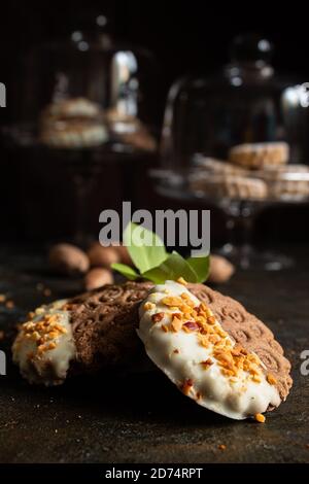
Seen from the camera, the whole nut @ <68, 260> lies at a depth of 30 inches.
